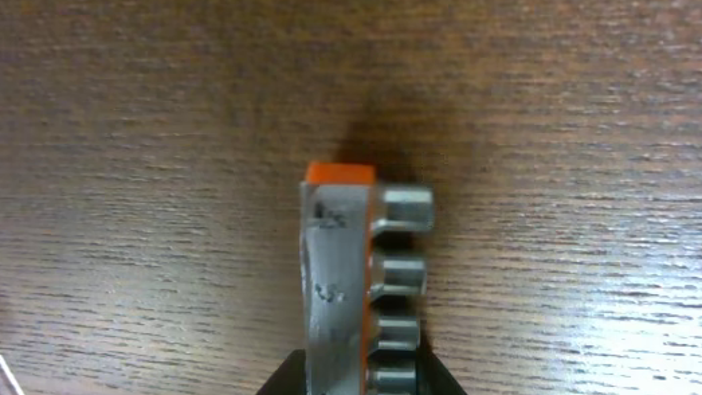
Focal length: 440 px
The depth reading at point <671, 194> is 0.072 m.
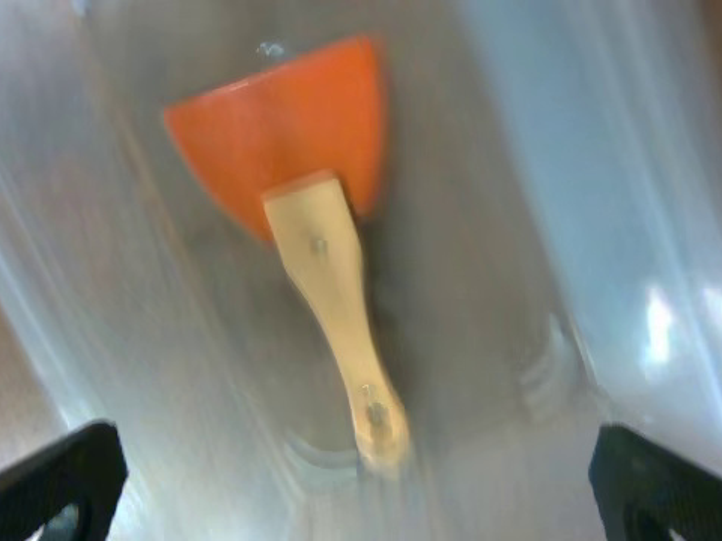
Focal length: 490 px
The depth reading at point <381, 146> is 0.221 m.
